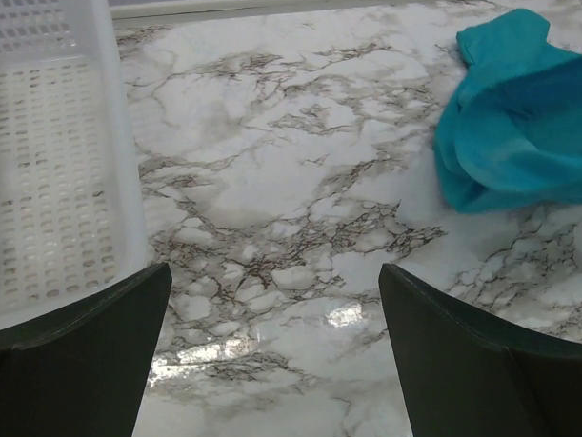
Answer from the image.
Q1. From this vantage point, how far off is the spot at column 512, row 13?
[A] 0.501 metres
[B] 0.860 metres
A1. [A] 0.501 metres

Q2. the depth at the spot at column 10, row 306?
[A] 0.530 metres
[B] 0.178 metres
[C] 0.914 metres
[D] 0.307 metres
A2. [D] 0.307 metres

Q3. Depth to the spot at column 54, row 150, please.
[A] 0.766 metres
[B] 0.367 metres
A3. [B] 0.367 metres

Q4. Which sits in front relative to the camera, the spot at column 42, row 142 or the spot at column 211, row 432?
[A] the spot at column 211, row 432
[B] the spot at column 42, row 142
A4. [A] the spot at column 211, row 432

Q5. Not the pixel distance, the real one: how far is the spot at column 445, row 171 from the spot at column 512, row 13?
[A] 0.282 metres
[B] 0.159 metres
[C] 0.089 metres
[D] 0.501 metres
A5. [A] 0.282 metres

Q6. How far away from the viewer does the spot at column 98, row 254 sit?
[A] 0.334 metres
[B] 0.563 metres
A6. [A] 0.334 metres

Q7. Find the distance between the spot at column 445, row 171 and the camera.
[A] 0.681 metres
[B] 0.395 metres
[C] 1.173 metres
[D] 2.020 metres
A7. [B] 0.395 metres

